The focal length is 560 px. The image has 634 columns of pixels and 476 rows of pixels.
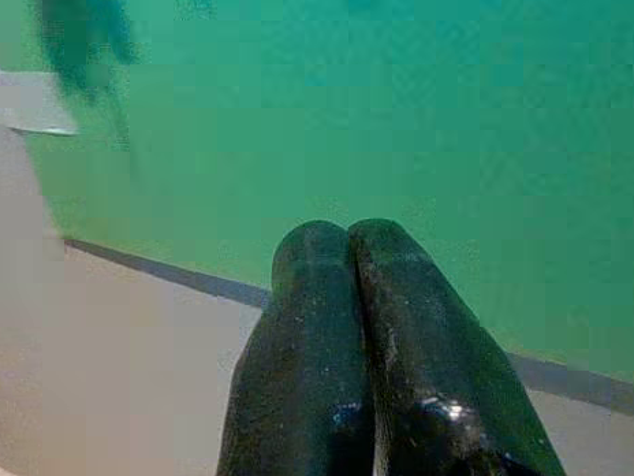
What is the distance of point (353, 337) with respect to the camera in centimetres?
6.7

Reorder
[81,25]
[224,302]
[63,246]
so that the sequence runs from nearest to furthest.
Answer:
1. [81,25]
2. [224,302]
3. [63,246]

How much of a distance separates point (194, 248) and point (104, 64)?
0.418 feet

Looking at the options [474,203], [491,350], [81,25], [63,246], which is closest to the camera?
[491,350]

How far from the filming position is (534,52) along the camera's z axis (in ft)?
0.695

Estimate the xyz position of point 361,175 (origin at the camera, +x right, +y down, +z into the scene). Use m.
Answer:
(0.022, -0.031, 0.277)

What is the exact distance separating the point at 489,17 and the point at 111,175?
268mm

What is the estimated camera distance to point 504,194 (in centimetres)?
24.6

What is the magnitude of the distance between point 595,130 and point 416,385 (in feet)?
0.632

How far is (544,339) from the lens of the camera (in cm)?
27.4

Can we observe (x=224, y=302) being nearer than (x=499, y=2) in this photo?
No

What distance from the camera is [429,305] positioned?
6.9 cm

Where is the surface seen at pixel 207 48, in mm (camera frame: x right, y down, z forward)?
(-57, -99, 283)

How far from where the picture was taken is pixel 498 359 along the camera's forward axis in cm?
6.8

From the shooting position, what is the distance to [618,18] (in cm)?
19.3

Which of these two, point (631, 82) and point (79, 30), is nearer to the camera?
point (631, 82)

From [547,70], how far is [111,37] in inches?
9.28

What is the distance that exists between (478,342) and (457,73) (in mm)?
186

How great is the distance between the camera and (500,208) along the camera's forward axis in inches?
9.85

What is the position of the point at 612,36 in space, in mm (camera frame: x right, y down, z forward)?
(107, -73, 197)

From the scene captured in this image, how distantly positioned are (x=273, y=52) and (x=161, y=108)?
0.090 meters

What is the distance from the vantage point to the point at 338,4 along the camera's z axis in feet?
0.782

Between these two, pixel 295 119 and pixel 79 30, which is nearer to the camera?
pixel 295 119
